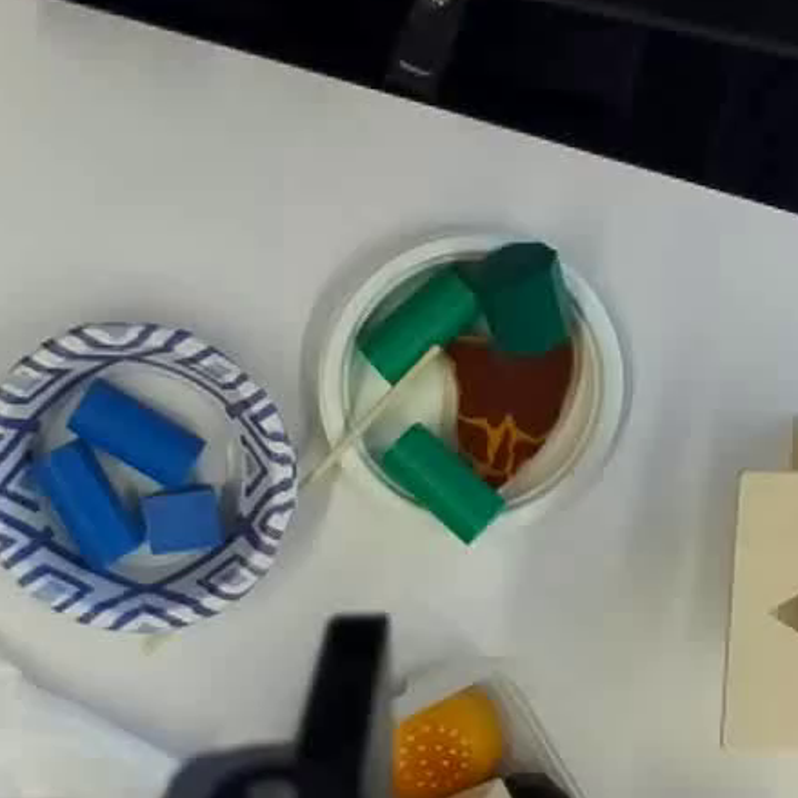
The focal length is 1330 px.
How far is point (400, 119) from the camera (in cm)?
65.4
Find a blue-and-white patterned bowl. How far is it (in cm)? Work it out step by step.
Position in the image: (151, 595)
Edges: (134, 324), (134, 631)
Size in pixels = 631 - 324 = 307 px
True size ≈ 14.9 cm
Distance = focal length × true size / size in pixels = 1330 × 14.9 / 307 = 64.6 cm
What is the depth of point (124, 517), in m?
0.652
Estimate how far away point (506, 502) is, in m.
0.702
